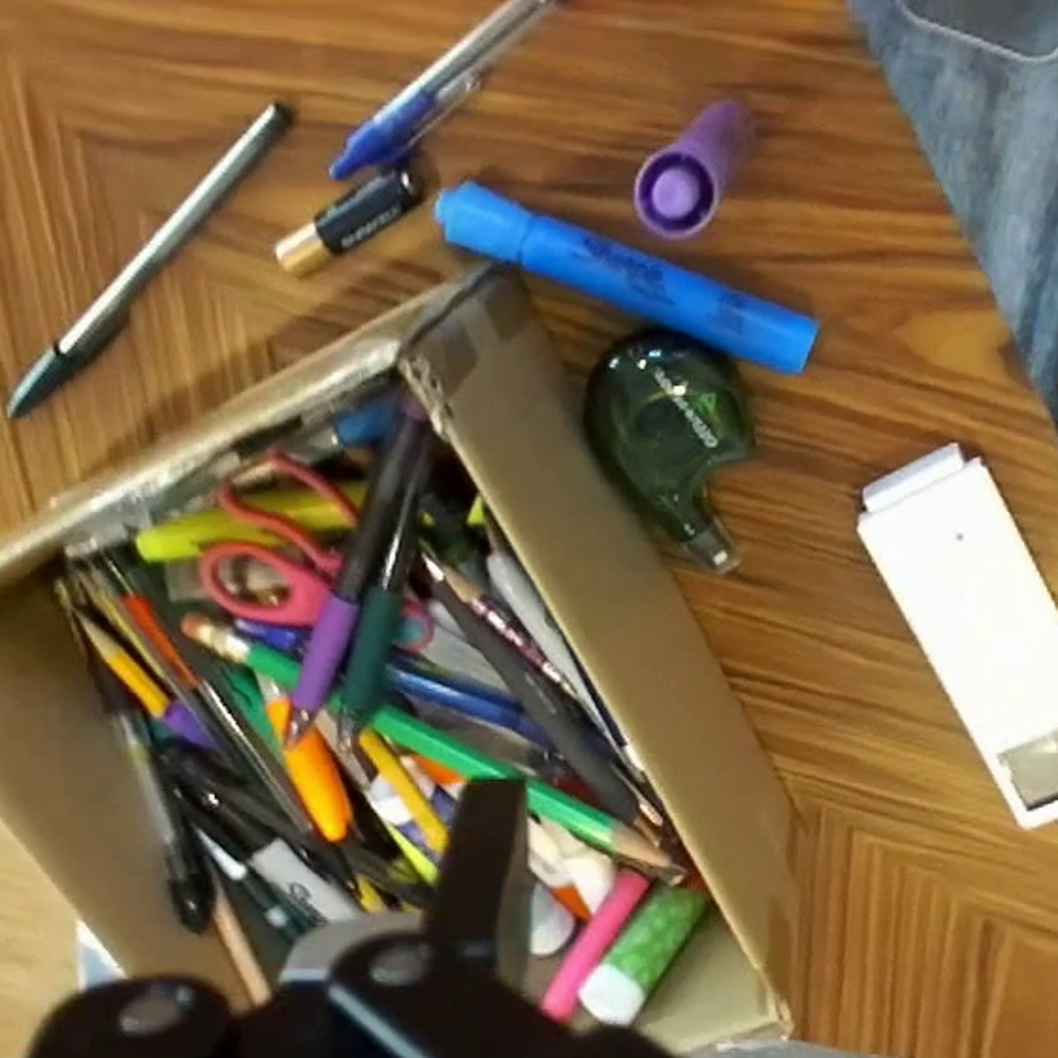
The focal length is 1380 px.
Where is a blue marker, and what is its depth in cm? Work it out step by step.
Pixel: (494, 228)
Endpoints: (437, 203), (807, 351)
Span in the image = √((807 - 437)² + (351 - 203)²) = 399 px
Real span ≈ 11.8 cm
Distance from the camera = focal length × real span / span in the image = 1380 × 11.8 / 399 = 40.8 cm
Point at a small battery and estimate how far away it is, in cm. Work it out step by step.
Pixel: (384, 194)
Endpoints: (284, 268), (418, 174)
Span in the image = √((418 - 284)² + (268 - 174)²) = 164 px
Real span ≈ 5.2 cm
Distance from the camera = focal length × real span / span in the image = 1380 × 5.2 / 164 = 43.8 cm
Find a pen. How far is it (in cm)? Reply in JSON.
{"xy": [93, 332], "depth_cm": 45.2}
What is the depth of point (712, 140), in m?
0.363
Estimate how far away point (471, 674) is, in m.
0.441
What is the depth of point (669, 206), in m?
0.327
